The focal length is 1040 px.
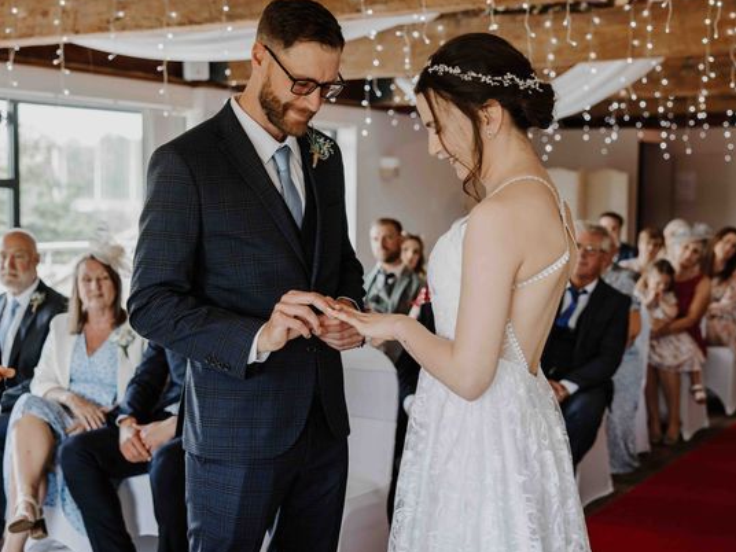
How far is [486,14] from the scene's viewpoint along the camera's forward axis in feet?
25.9

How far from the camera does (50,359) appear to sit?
14.8ft

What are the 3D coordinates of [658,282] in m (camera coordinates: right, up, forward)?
(1.99, -0.04, 7.15)

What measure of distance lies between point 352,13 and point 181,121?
380cm

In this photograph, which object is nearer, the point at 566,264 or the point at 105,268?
the point at 566,264

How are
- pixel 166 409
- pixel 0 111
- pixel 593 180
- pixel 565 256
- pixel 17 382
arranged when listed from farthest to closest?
pixel 593 180 → pixel 0 111 → pixel 17 382 → pixel 166 409 → pixel 565 256

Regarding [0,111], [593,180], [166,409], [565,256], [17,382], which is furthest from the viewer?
[593,180]

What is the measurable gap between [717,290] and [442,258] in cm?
652

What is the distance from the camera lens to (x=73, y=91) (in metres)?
7.48

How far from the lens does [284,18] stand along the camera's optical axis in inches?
88.4

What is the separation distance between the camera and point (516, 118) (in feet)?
7.04

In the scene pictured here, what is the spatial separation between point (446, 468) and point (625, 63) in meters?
6.35

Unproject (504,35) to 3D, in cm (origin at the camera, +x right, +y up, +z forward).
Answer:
(104, 183, 793)

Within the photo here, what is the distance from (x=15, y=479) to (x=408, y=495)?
2440 mm

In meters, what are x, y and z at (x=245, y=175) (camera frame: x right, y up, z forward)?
(-0.27, 0.22, 2.27)

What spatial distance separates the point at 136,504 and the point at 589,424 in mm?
2155

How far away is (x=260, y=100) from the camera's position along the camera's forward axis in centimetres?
232

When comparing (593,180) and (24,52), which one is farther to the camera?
(593,180)

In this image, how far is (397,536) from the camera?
2.30 m

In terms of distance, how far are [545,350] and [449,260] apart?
286 centimetres

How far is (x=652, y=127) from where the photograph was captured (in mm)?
14584

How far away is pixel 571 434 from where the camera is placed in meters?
4.87

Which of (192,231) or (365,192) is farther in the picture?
(365,192)
